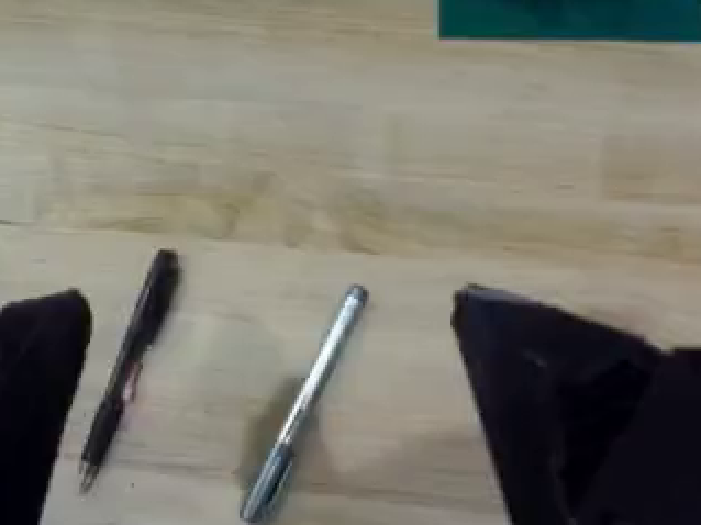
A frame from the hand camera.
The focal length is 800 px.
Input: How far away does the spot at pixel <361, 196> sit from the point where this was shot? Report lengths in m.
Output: 0.480 m
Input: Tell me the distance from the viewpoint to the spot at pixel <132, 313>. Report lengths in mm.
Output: 454 mm
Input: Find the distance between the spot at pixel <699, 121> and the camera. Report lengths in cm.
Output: 49.6 cm
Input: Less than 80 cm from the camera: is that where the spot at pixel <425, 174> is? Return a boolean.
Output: True
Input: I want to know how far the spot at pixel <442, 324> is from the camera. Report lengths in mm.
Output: 461 mm
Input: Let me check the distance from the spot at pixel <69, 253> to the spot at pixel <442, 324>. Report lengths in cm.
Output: 22.3 cm
